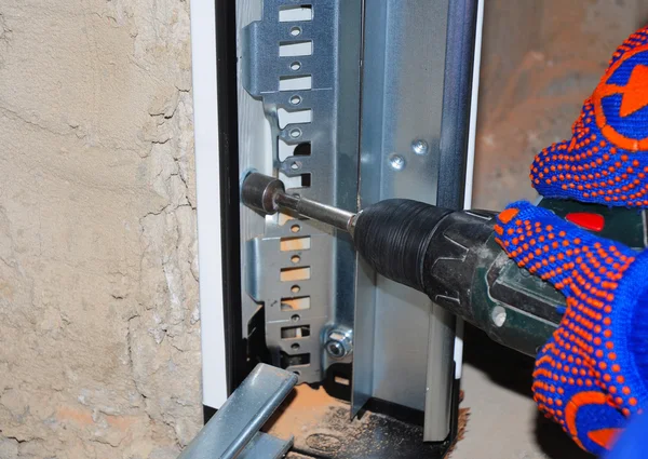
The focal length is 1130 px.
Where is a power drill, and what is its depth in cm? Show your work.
Pixel: (455, 256)
Endpoints: (241, 198), (643, 246)
Size in the image = sqrt((643 - 241)^2 + (246 - 198)^2) = 405 px
True size: about 20.6 cm
Depth = focal length * true size / size in the image = 1130 * 20.6 / 405 = 57.5 cm
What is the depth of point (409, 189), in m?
0.681
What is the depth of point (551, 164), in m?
0.618
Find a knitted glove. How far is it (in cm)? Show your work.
Pixel: (589, 323)
Endpoints: (552, 213), (610, 444)
Size in the image = sqrt((610 - 552)^2 + (444 - 213)^2) = 238 px
True size: about 10.6 cm
Depth = focal length * true size / size in the image = 1130 * 10.6 / 238 = 50.3 cm
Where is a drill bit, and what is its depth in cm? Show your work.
Pixel: (283, 201)
Endpoints: (242, 186), (354, 224)
Size in the image = sqrt((354 - 242)^2 + (224 - 186)^2) = 118 px
True size: about 6.9 cm
Depth = focal length * true size / size in the image = 1130 * 6.9 / 118 = 66.1 cm
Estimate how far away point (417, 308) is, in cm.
70.6
